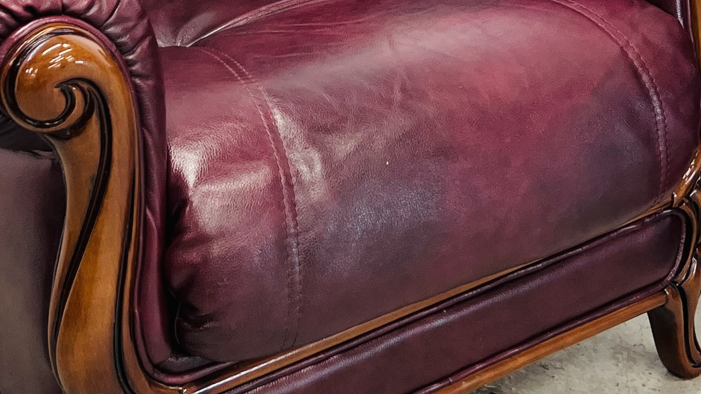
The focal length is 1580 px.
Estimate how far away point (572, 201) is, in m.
1.42
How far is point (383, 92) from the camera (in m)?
1.34
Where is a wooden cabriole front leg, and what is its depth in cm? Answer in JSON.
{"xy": [102, 321], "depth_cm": 121.9}
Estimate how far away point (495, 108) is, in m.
1.37
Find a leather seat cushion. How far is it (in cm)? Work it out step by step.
Pixel: (395, 125)
Endpoints: (169, 164), (695, 77)
Span in pixels = sqrt((695 - 169)**2 + (164 - 77)**2) = 533 px
Physical span ~ 46.5 cm
Distance = focal length * physical span / span in pixels = 1580 * 46.5 / 533 = 137.8 cm
